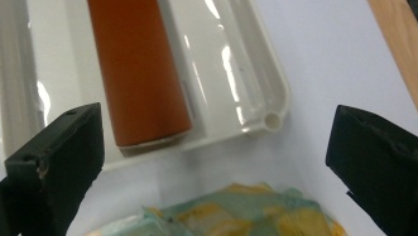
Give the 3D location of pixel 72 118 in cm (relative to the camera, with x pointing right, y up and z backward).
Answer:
(-4.0, 0.0, -7.8)

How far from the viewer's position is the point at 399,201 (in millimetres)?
71

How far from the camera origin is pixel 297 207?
0.539ft

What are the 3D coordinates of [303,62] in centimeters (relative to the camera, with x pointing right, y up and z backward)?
(9.3, 5.5, -27.6)

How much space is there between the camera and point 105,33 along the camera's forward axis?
176mm

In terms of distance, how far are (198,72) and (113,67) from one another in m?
0.089

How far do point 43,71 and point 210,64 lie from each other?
0.142 metres

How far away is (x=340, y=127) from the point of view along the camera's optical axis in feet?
0.300

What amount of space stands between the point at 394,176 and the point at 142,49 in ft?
0.501

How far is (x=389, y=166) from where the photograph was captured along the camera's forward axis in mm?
73

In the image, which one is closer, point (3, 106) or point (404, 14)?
point (3, 106)

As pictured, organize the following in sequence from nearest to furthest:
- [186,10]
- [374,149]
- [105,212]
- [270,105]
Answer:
[374,149]
[105,212]
[270,105]
[186,10]

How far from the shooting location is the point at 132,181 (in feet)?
0.697

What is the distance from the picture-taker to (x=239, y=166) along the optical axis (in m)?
0.236

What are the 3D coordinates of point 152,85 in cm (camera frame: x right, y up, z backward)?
(-3.7, 2.1, -17.5)

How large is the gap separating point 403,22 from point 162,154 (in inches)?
13.23

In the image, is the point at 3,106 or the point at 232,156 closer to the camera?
the point at 3,106

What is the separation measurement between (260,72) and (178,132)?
10.6 cm

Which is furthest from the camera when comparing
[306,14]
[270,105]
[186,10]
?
[306,14]

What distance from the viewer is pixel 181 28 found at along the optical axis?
25.1cm

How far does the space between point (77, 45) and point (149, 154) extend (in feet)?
0.393

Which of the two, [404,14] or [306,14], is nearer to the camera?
[306,14]

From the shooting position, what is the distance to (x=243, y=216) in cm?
15.0
